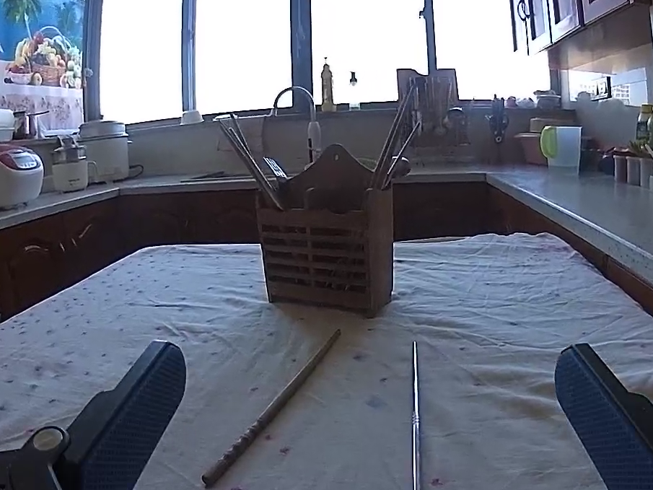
| the slatted wooden utensil holder - width | 0.159 metres. |
| distance the round bamboo chopstick near (275, 406) to the slatted wooden utensil holder near (323, 256) | 0.214 metres. |
| camera-nearest of the slatted wooden utensil holder and the round bamboo chopstick | The round bamboo chopstick. |
